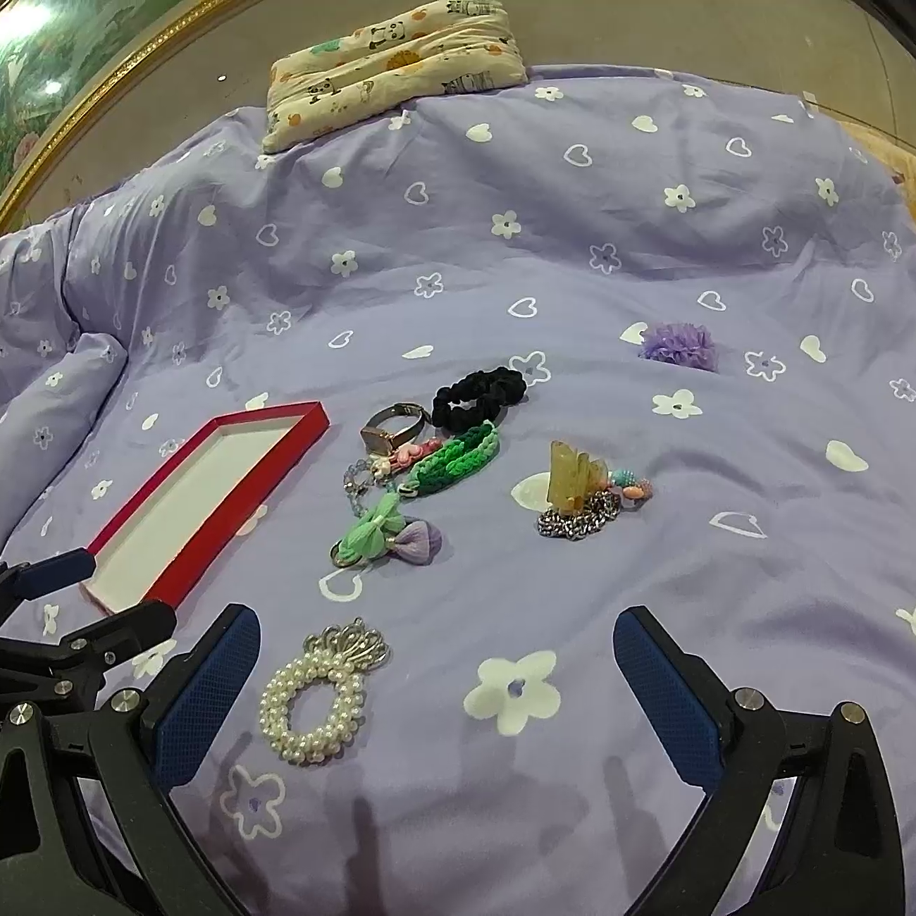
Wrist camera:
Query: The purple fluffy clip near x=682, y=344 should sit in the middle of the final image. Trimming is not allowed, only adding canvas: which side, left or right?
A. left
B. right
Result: B. right
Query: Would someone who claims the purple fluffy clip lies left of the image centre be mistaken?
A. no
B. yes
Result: B. yes
